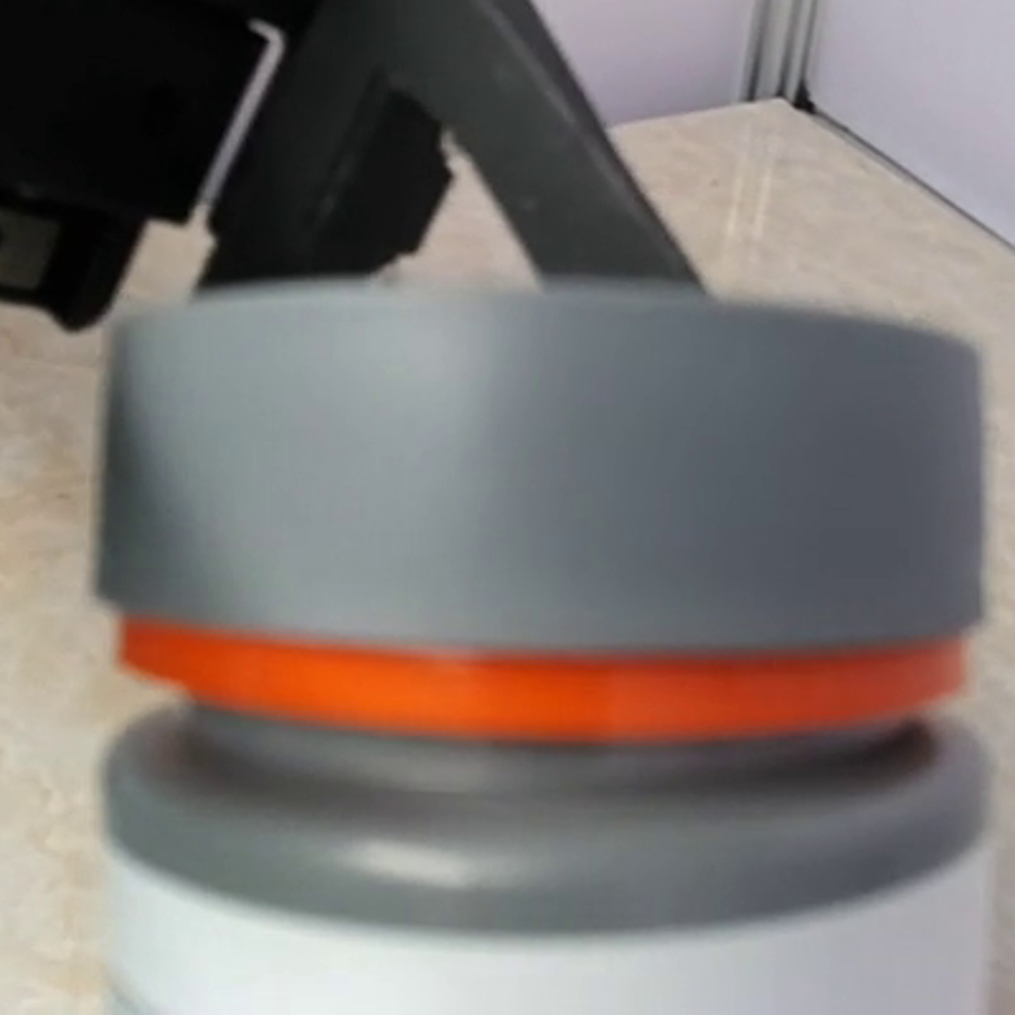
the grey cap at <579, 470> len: 4 cm.
